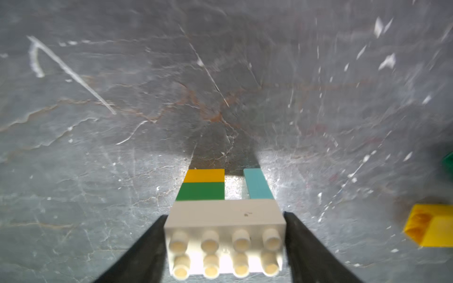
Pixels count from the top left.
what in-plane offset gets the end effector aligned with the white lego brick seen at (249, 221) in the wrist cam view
12 millimetres right, 13 millimetres up
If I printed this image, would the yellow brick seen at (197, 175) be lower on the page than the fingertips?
no
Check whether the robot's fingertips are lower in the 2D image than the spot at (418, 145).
yes
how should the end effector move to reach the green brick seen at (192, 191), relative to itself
24 millimetres left, 6 millimetres up, 20 millimetres forward
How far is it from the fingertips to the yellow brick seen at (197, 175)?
44 millimetres
